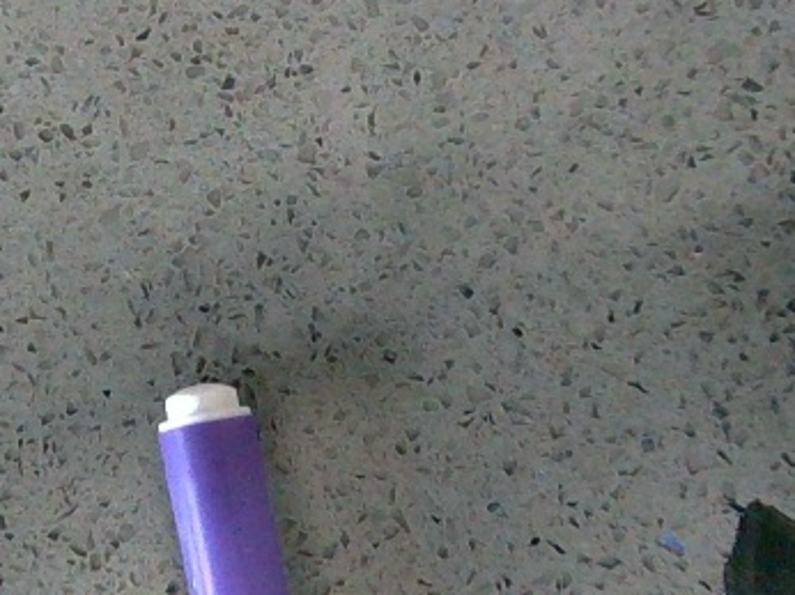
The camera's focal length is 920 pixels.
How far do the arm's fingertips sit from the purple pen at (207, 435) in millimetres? 44 mm
